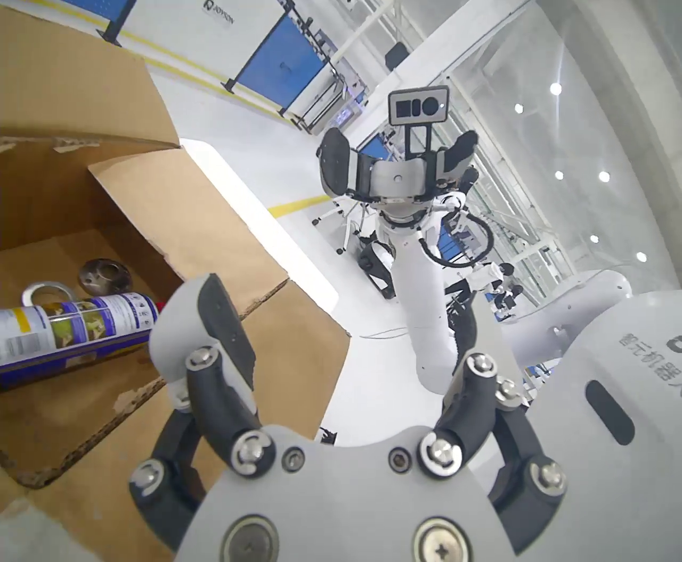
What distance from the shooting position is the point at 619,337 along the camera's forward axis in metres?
0.227

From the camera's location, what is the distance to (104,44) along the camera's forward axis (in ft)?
0.834

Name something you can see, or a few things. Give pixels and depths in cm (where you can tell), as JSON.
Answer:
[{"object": "pale ring", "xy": [45, 292]}, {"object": "metal flange", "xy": [103, 274], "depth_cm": 30.9}]

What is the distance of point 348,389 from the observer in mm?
1628

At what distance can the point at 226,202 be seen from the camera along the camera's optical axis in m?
0.350

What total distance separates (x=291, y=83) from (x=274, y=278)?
414.1cm

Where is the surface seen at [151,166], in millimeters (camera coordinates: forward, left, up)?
(295, 236, 139)

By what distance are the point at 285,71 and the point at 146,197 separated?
387.7 cm

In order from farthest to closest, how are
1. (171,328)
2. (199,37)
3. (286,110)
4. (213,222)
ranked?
(286,110) → (199,37) → (213,222) → (171,328)

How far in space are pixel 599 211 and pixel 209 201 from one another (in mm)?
7959

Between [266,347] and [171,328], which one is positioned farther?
[266,347]

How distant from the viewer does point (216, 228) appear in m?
0.320

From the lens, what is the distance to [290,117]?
4.163 m

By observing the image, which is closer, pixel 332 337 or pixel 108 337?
pixel 108 337

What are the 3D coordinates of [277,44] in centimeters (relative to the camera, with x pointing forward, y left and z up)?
(264.3, 77.2, 259.0)

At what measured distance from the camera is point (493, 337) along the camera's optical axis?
0.309ft

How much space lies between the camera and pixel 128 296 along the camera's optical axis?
274mm

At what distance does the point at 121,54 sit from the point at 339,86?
17.037 feet
